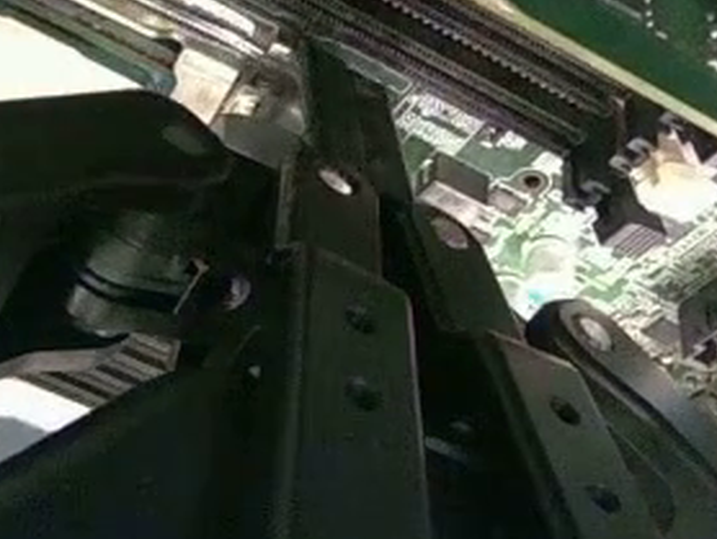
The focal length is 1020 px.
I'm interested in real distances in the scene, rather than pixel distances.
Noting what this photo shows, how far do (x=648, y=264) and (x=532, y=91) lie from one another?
45 mm

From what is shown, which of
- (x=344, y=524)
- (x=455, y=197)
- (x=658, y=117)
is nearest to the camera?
(x=344, y=524)

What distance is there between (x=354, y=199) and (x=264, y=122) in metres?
0.036

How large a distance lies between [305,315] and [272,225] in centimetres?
2.5

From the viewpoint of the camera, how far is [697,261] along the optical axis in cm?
17.9

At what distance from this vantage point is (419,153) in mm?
168

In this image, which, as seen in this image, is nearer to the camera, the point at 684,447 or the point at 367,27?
the point at 684,447

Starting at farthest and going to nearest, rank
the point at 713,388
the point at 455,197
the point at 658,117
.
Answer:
the point at 713,388, the point at 455,197, the point at 658,117

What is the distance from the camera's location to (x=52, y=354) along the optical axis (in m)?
0.103

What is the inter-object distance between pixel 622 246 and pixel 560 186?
22mm

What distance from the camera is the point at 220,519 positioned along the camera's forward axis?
0.075 m

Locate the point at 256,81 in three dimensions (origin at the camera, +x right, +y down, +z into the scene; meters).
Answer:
(-0.016, -0.029, 0.153)

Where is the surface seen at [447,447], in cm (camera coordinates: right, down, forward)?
(0.8, 1.6, 9.7)

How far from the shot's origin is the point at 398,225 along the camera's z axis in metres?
0.124

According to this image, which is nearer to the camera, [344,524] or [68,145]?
[344,524]

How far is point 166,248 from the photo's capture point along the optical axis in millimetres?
110

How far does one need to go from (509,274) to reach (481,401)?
9.1 centimetres

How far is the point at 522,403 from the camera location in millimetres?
94

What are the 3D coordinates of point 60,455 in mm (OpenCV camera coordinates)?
(-21, 13, 73)

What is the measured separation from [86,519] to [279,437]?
0.015 metres

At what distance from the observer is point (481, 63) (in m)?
0.150

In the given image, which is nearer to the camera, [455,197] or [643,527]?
[643,527]

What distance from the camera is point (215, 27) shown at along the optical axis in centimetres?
14.9
